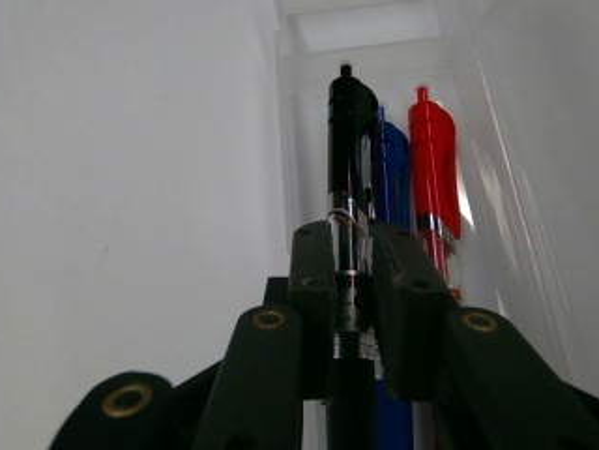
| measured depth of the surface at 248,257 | 14.6 cm |
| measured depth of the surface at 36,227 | 15.9 cm |
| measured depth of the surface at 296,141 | 15.9 cm |
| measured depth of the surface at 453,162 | 14.0 cm |
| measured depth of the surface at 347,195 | 10.4 cm |
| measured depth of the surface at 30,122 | 17.6 cm |
